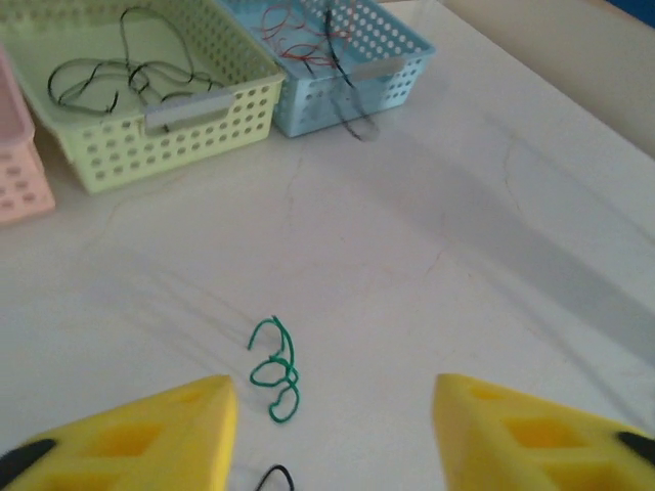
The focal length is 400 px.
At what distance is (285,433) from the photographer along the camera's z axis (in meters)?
0.27

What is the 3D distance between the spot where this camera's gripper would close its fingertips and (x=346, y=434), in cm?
21.3

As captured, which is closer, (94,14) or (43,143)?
(43,143)

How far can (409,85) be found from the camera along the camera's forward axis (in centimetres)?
51.2

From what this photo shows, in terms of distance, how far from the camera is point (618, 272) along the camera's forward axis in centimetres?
43.9

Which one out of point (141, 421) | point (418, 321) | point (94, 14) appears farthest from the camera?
point (94, 14)

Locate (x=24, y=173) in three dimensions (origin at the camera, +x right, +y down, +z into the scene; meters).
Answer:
(-0.223, -0.053, 0.292)

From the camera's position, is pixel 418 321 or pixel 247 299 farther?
pixel 418 321

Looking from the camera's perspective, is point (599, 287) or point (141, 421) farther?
point (599, 287)

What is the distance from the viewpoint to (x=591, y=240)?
461 millimetres

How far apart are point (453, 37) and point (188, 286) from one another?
2.160 ft

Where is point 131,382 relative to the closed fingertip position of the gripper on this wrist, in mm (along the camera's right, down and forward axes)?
(-136, 59, 179)

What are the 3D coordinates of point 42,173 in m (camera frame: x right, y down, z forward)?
(-0.217, -0.054, 0.303)

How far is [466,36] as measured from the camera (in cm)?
73.0

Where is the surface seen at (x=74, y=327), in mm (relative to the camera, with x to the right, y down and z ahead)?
(-182, 59, 286)

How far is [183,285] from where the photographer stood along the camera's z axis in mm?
323

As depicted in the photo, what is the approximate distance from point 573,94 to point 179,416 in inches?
32.00

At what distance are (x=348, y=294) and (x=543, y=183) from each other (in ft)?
1.06

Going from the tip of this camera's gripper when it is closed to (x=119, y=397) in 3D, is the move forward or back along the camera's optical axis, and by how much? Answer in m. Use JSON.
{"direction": "forward", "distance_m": 0.172}

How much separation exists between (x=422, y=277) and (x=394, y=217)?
7.4 centimetres

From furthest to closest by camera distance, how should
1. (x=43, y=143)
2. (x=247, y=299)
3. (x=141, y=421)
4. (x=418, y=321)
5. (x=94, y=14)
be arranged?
(x=94, y=14) > (x=43, y=143) > (x=418, y=321) > (x=247, y=299) > (x=141, y=421)

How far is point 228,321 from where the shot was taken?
313mm

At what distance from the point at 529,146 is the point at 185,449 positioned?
0.60 metres

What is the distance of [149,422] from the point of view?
7.2 cm

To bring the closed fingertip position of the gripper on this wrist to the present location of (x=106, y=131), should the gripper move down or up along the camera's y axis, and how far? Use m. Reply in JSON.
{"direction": "up", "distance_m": 0.122}

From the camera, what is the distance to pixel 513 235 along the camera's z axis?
1.438 ft

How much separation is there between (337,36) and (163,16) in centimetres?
24.1
